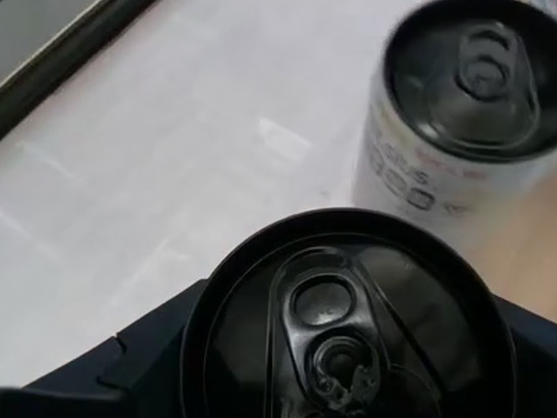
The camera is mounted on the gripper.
From the lens, the slim black-topped can at [346, 343] is about 70 millimeters away.
Point [520, 386] appears at a camera distance of 76 millimeters.
The camera sees point [434, 85] at a depth of 119 millimeters.
Point [10, 303] and the slim black-topped can at [346, 343] are 323 millimeters apart.
From the lens, point [385, 84] is about 118 millimeters away.
From the lens, point [47, 24] is about 1380 millimeters away.
Comparing point [167, 335] and point [10, 303], the more distant object is point [10, 303].
The distance from the camera to point [556, 371] is 65 millimeters.
